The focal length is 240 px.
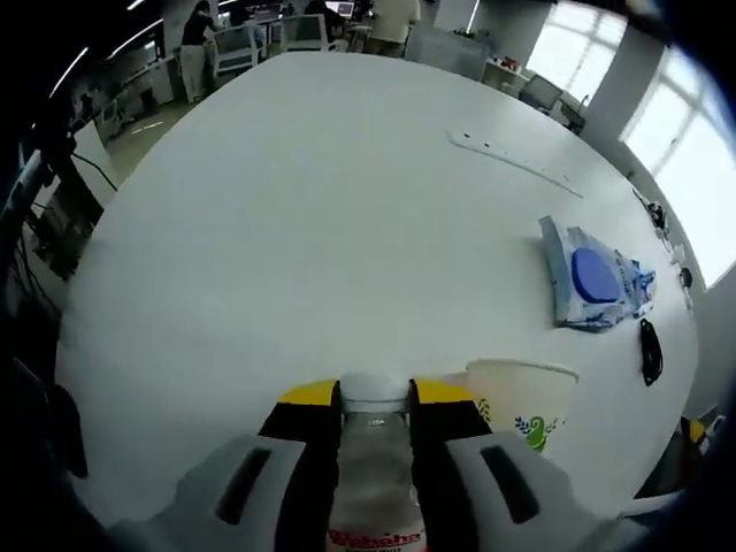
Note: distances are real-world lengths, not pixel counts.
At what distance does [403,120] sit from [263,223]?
254 mm

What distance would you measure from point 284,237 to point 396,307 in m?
0.098

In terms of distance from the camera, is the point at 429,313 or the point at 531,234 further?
the point at 531,234

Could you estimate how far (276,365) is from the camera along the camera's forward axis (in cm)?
13.1

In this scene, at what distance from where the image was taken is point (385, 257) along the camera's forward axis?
18.0cm

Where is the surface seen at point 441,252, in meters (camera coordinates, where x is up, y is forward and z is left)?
(0.017, 0.190, -0.052)

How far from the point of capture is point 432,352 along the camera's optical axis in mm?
150

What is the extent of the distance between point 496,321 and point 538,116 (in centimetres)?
87.0

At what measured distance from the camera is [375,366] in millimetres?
140

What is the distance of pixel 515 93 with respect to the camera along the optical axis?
189.6 cm

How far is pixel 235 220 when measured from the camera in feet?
0.573

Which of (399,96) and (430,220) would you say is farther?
(399,96)

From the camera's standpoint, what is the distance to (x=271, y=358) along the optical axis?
5.20 inches

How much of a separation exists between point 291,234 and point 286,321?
6.9 cm

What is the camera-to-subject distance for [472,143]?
11.85 inches

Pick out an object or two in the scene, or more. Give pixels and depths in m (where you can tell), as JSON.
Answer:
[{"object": "black cable", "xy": [651, 351]}, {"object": "blue wipes packet", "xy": [591, 276]}, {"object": "white paper cup", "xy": [523, 397], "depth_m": 0.082}, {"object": "clear Wahaha water bottle", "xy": [373, 460]}, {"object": "long white strip", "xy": [512, 161], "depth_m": 0.302}]

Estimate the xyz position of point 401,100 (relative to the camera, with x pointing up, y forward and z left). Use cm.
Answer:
(30.2, 34.4, -4.6)

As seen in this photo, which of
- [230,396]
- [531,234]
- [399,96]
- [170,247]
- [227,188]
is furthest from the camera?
[399,96]
